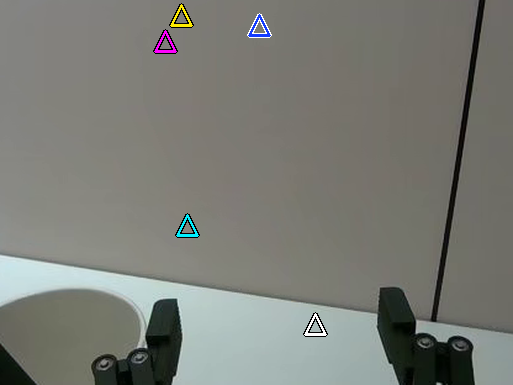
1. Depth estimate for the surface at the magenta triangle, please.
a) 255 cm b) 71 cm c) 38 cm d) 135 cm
c) 38 cm
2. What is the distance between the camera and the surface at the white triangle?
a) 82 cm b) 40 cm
b) 40 cm
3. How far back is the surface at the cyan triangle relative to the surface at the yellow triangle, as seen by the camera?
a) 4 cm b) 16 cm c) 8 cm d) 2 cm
c) 8 cm
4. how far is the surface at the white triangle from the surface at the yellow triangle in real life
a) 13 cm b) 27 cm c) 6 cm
b) 27 cm
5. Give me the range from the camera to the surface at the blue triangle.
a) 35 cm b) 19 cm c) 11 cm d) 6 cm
a) 35 cm
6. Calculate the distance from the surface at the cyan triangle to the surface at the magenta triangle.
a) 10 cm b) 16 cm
b) 16 cm
